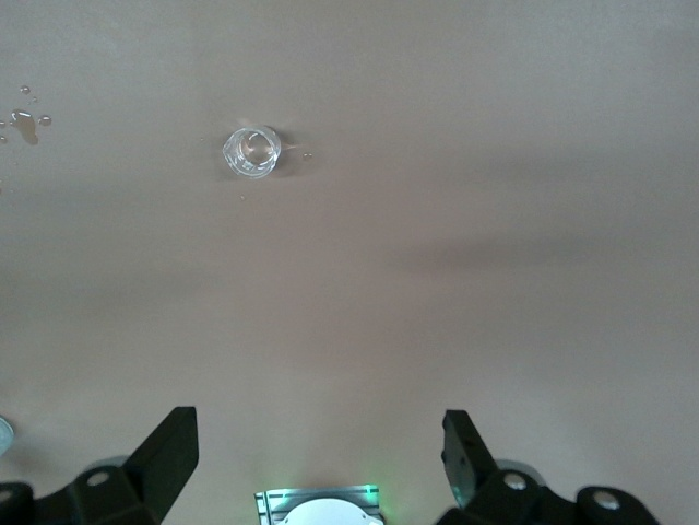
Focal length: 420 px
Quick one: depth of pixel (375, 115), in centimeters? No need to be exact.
Pixel (375, 115) sits about 45 centimeters away.
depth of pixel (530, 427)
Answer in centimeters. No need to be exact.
Its depth is about 64 centimeters.
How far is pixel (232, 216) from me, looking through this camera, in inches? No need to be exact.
19 inches, roughly.
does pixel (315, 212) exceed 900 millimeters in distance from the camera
No
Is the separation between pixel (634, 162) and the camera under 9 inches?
No
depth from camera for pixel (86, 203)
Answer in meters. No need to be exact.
0.48 meters, roughly.
